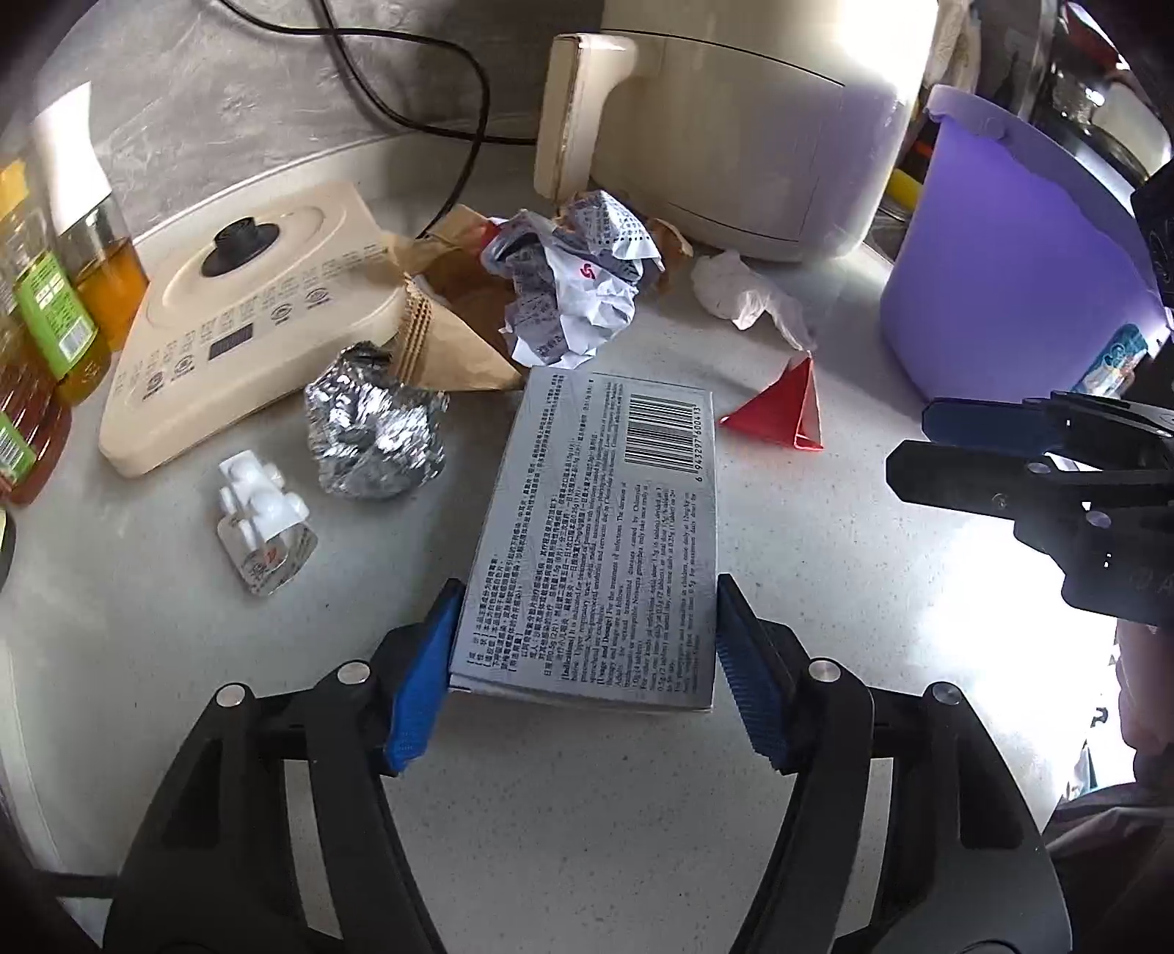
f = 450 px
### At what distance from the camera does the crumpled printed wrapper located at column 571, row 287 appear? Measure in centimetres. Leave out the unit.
13.8

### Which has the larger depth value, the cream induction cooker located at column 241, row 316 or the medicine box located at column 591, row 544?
cream induction cooker

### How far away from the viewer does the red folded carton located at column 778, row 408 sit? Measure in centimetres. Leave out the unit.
15.7

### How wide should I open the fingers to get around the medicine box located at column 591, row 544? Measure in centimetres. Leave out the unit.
6.2

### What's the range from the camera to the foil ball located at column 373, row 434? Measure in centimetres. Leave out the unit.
12.1

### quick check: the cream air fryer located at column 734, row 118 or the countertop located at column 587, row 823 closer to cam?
countertop

